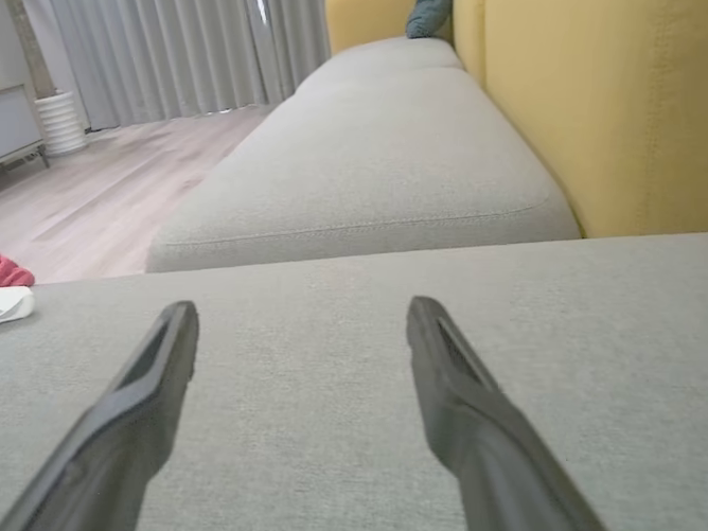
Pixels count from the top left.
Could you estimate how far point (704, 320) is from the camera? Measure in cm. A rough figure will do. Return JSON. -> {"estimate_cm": 32}
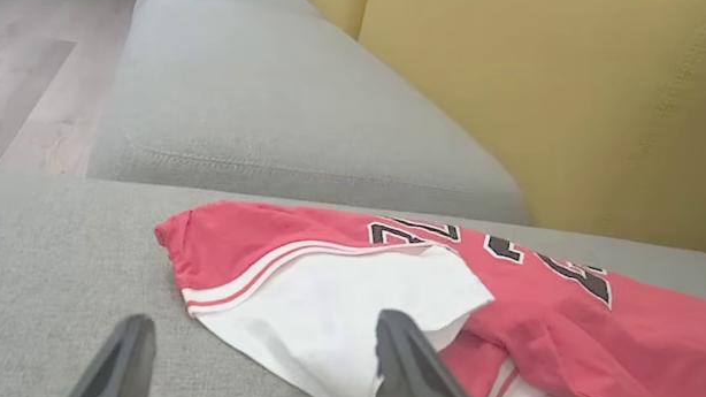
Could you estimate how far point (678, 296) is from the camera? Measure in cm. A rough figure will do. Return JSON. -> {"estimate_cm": 41}
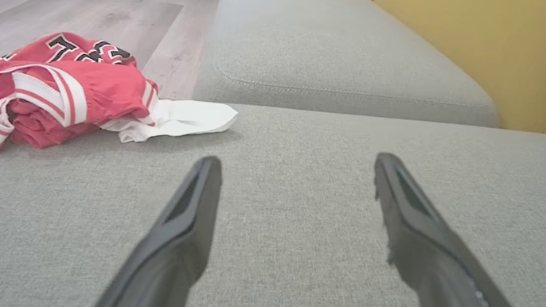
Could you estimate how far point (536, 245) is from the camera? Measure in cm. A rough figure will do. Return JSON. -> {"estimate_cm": 29}
